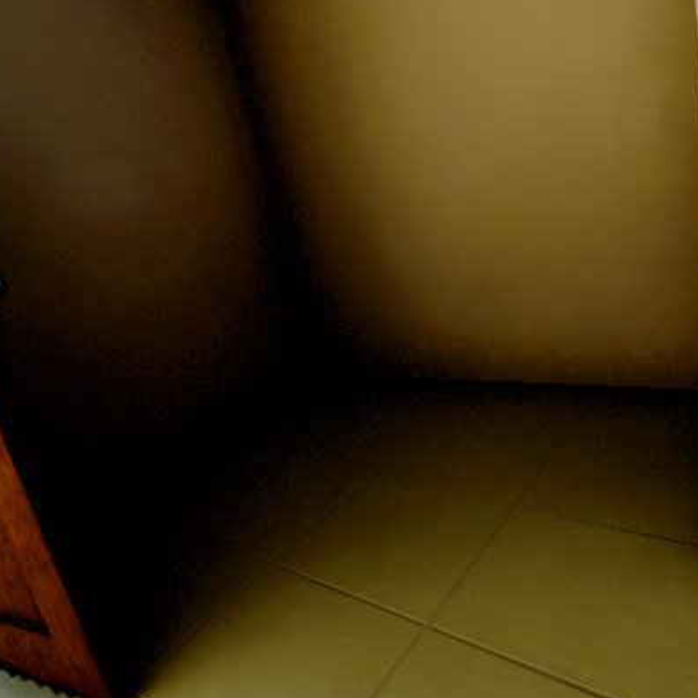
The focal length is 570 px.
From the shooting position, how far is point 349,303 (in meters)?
2.93

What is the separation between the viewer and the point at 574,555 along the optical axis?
1492 mm

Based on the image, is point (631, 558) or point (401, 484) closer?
point (631, 558)

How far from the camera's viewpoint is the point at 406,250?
261cm

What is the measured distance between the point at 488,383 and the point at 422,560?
1.18 m

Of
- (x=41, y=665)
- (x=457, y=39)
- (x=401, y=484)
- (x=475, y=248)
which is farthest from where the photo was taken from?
(x=475, y=248)

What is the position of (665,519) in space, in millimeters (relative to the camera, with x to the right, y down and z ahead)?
(770, 423, 1556)

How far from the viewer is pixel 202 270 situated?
8.62ft

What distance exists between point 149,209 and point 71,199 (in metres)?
0.36

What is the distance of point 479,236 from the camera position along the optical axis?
7.85 ft

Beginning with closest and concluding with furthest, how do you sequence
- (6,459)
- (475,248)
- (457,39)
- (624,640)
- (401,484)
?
(6,459) → (624,640) → (401,484) → (457,39) → (475,248)

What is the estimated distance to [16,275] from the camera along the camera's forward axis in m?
1.96

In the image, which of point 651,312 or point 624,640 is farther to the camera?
point 651,312

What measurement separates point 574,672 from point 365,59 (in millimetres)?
2215

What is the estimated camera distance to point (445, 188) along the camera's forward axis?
7.86 feet

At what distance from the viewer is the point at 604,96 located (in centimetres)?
197

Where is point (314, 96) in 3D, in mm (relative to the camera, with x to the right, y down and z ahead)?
(-172, -1162, 2579)

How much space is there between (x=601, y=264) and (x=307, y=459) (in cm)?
130

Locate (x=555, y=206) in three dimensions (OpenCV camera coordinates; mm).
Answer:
(731, -523, 2185)

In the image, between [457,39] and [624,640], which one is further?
[457,39]

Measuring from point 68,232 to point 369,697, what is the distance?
6.18 feet

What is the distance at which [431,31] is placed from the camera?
2.18 metres

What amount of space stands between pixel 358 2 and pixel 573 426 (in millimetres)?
1831
